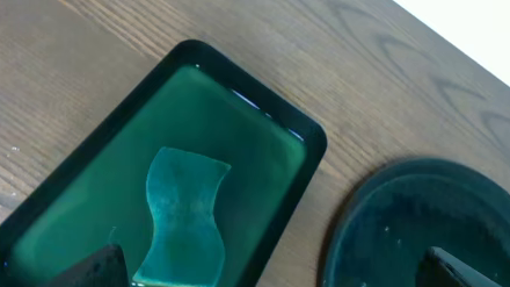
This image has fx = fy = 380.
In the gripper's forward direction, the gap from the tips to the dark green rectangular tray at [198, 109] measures 29.8 centimeters.
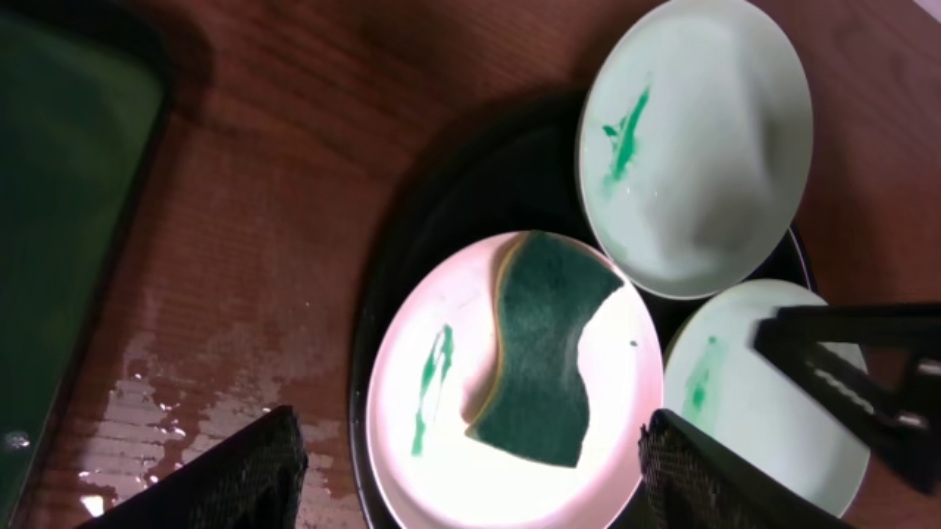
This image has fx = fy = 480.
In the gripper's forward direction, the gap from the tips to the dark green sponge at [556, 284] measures 14.9 centimeters.
